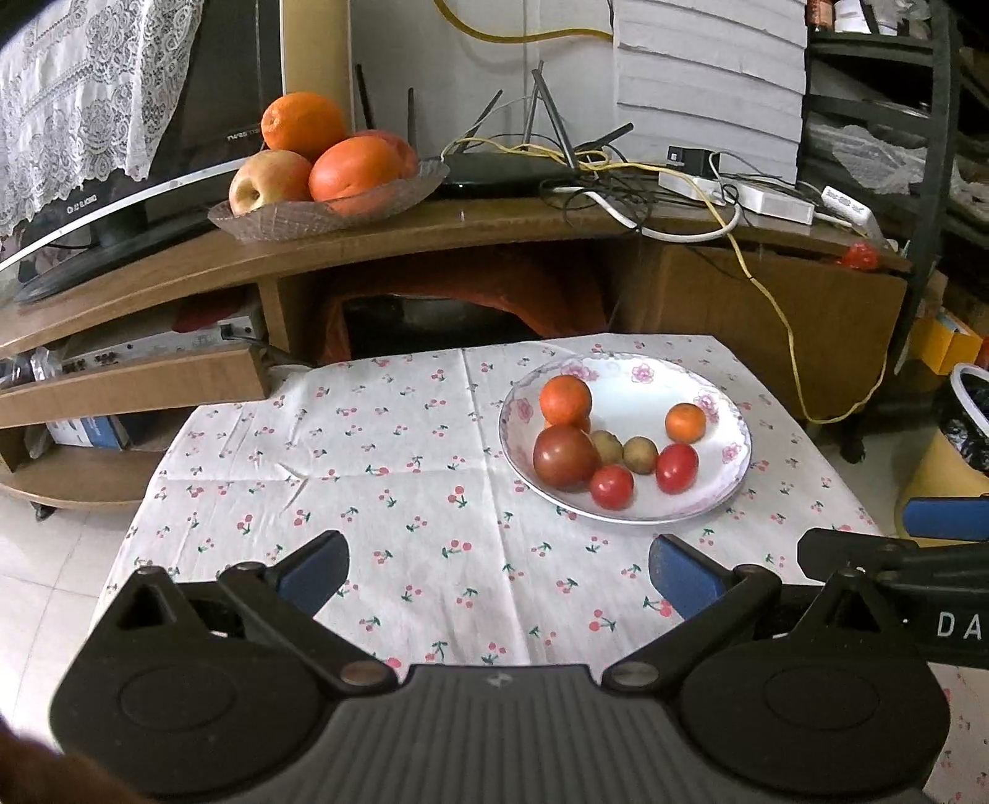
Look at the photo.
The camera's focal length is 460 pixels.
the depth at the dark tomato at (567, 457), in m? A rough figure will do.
0.28 meters
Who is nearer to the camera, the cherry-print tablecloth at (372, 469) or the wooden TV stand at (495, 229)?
The cherry-print tablecloth
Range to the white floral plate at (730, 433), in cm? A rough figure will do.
31 centimeters
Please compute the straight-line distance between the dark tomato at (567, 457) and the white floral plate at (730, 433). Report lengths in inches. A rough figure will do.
5 inches
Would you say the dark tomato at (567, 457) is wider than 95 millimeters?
No
